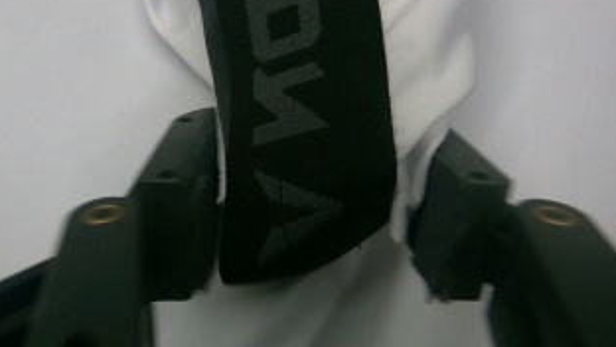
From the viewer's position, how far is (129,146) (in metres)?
0.140

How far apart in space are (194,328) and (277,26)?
0.094 metres

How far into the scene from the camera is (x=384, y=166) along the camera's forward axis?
0.090 m

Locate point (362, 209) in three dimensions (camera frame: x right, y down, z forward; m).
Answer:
(0.011, 0.008, 0.091)

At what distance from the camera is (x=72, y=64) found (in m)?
0.143

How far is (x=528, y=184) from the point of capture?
0.471 ft

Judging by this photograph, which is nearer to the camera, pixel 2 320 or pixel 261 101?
pixel 2 320

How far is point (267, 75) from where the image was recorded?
0.085 m

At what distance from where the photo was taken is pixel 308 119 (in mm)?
87

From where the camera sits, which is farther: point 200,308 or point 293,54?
point 200,308

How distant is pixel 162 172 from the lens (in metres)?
0.078

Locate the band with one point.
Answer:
(305, 101)

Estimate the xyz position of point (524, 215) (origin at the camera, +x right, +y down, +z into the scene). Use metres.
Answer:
(0.036, 0.007, 0.074)

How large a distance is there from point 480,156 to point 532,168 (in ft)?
0.228

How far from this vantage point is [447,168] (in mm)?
84

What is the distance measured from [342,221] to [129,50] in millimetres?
103

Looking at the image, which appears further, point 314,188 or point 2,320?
point 314,188

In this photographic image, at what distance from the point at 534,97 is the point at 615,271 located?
101 millimetres
